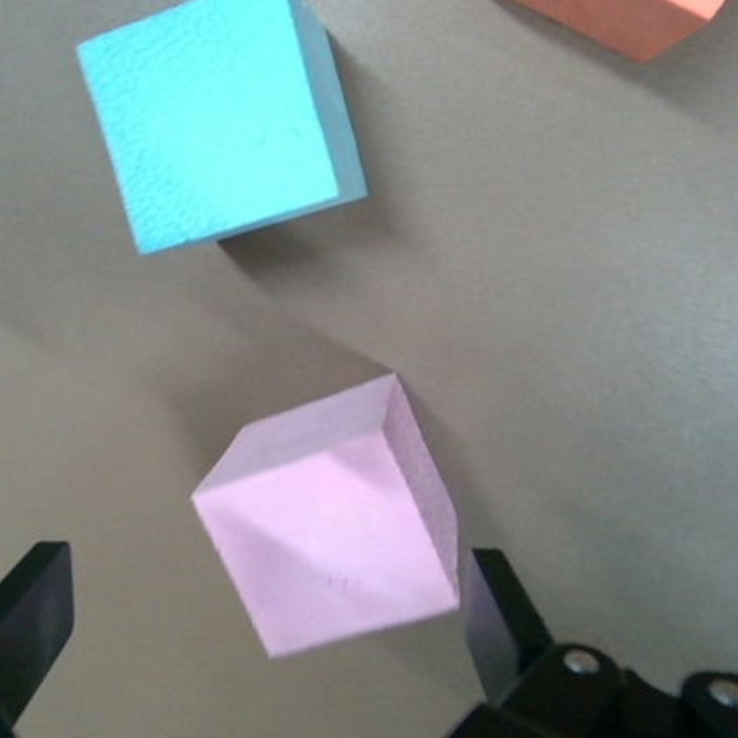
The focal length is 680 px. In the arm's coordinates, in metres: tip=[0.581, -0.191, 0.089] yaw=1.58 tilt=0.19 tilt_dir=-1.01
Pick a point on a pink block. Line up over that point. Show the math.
Pink block: at (325, 507)
Where the gripper would land: (296, 518)
Offset right in the picture ≈ 0.008 m
Offset up in the picture ≈ 0.004 m
Picture right, in the arm's axes = (cos(yaw), sin(yaw)) = (cos(1.58), sin(1.58)) = (-0.009, 1.000)
Picture up, in the arm's axes = (-sin(yaw), cos(yaw)) = (-1.000, -0.009)
Move = offset right · picture right + offset up · picture up = 0.008 · (-0.009, 1.000) + 0.004 · (-1.000, -0.009) = (-0.004, 0.008) m
Goal = tip + move = (0.581, -0.191) + (-0.004, 0.008) = (0.577, -0.183) m
Length of the move = √((-0.004)² + 0.008²) = 0.009 m
Lined up already (within 0.02 m)? 0.009 < 0.02, so yes
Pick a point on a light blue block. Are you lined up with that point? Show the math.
Light blue block: at (216, 94)
Where the gripper would land: (296, 518)
Offset right in the picture ≈ -0.019 m
Offset up in the picture ≈ 0.119 m
Picture right, in the arm's axes = (cos(yaw), sin(yaw)) = (cos(1.58), sin(1.58)) = (-0.009, 1.000)
Picture up, in the arm's axes = (-sin(yaw), cos(yaw)) = (-1.000, -0.009)
Move = offset right · picture right + offset up · picture up = -0.019 · (-0.009, 1.000) + 0.119 · (-1.000, -0.009) = (-0.119, -0.020) m
Goal = tip + move = (0.581, -0.191) + (-0.119, -0.020) = (0.462, -0.211) m
Length of the move = √((-0.119)² + (-0.020)²) = 0.121 m
Lined up (within 0.02 m)? 0.121 ≥ 0.02, so no
